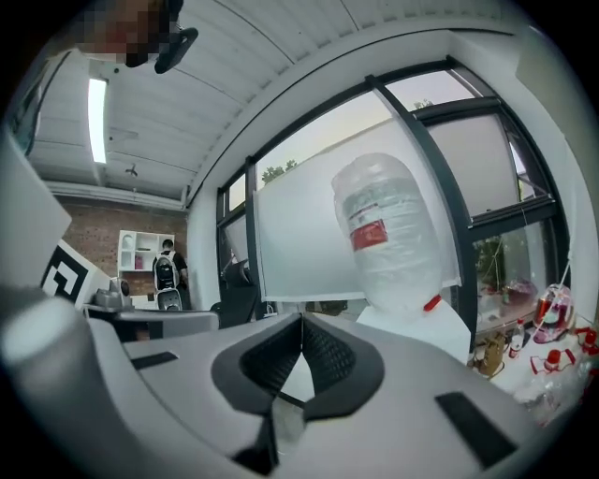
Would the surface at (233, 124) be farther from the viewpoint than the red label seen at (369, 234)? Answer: yep
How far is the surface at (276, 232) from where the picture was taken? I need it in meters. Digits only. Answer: 1.360
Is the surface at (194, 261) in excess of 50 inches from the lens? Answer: yep
